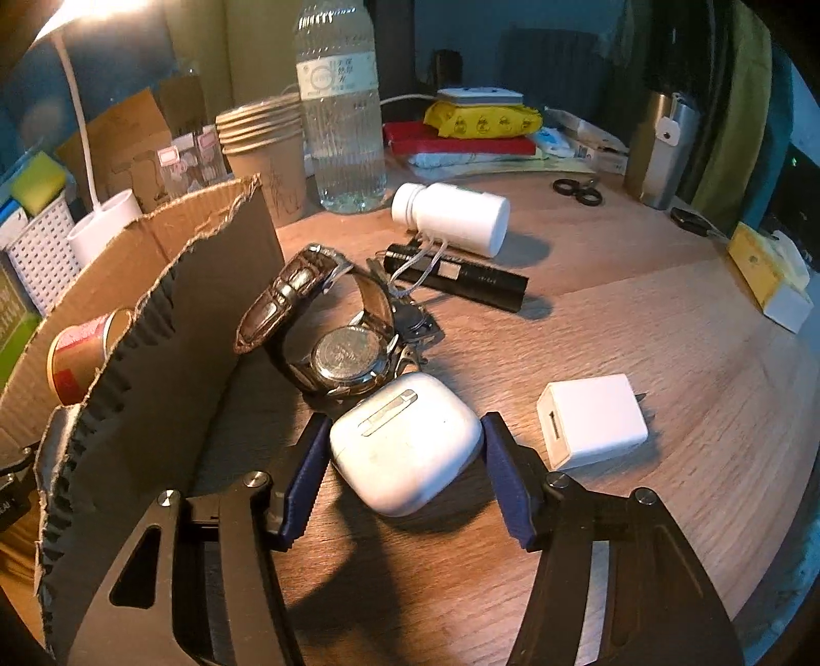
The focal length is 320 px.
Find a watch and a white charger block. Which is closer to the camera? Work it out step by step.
Watch: at (351, 361), depth ≈ 14.6 cm
White charger block: at (590, 419), depth ≈ 10.6 cm
Depths: 10.6 < 14.6
Closer: white charger block
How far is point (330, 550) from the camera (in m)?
0.097
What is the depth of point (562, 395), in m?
0.115
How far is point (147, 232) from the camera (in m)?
0.168
